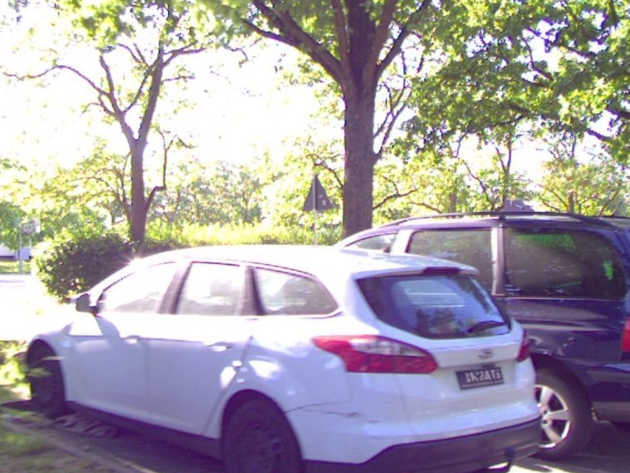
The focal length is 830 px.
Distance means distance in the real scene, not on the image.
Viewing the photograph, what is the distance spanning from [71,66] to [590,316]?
15201mm

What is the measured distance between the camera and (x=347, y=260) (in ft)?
15.8

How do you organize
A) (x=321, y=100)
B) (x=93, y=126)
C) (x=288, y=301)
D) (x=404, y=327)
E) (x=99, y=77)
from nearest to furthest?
(x=404, y=327) → (x=288, y=301) → (x=99, y=77) → (x=93, y=126) → (x=321, y=100)

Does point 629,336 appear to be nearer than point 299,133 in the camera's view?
Yes

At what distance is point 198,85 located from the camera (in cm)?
2156

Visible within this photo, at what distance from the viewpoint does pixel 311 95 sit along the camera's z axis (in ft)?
91.8

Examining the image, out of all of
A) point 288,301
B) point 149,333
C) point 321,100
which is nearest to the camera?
point 288,301

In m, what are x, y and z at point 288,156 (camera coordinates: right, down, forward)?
(-0.79, -2.21, 24.32)

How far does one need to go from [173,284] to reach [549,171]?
101 ft

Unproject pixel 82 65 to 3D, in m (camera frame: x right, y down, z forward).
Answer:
(-5.96, -4.23, 20.83)

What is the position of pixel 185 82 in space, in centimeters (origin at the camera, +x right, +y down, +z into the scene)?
(-369, -420, 2343)

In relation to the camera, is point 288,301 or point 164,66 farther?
point 164,66

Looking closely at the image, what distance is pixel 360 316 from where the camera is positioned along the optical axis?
4567 mm

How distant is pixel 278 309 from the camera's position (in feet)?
16.2

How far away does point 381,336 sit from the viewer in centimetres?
449

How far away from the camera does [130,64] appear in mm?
19623

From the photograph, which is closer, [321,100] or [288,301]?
[288,301]

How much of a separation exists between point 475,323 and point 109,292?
2.88 m

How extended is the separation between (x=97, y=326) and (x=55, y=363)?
2.54 ft

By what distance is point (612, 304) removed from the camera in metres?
6.08

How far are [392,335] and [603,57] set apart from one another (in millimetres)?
13303

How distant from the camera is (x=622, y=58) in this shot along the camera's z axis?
1594 centimetres

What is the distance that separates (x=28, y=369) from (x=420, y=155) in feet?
69.3
